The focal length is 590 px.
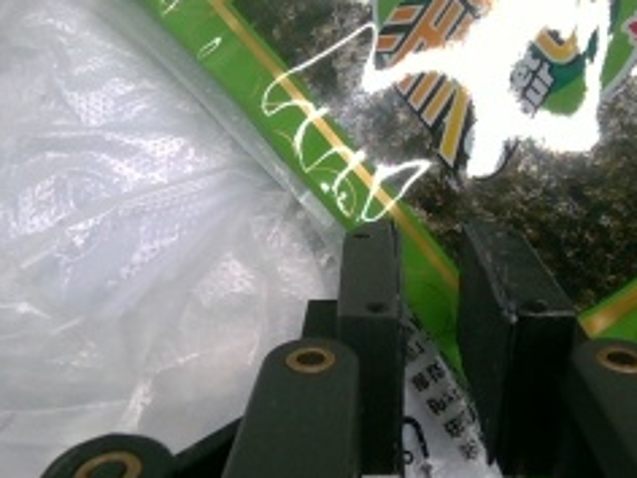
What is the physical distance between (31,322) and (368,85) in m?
0.07

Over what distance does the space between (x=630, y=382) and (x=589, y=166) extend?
0.05 metres

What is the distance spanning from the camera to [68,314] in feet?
0.35

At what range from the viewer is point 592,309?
9.6cm

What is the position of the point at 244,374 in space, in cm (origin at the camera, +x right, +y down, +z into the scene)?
(-1.3, 2.5, 10.7)

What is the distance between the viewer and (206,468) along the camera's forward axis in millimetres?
64

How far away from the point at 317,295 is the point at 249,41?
4.8cm

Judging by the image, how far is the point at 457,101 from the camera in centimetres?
10.0

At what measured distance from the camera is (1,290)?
4.17 inches

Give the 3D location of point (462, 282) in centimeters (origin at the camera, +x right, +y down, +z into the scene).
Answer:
(2.3, 0.7, 9.1)

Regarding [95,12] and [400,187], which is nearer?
[400,187]

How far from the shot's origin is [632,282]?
0.09 meters

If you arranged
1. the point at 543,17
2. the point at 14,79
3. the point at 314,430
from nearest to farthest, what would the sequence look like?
the point at 314,430
the point at 543,17
the point at 14,79

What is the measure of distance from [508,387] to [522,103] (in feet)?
0.17

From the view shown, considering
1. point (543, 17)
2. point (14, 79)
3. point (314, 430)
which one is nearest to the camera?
point (314, 430)

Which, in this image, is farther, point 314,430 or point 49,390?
point 49,390

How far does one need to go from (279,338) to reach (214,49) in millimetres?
53

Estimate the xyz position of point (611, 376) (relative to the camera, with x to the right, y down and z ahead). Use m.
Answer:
(0.033, 0.016, 0.063)

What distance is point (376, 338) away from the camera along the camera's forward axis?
72 millimetres

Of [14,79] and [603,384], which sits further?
[14,79]

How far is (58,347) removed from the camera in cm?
10.4

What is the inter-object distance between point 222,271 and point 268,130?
0.096 ft

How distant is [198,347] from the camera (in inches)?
4.24
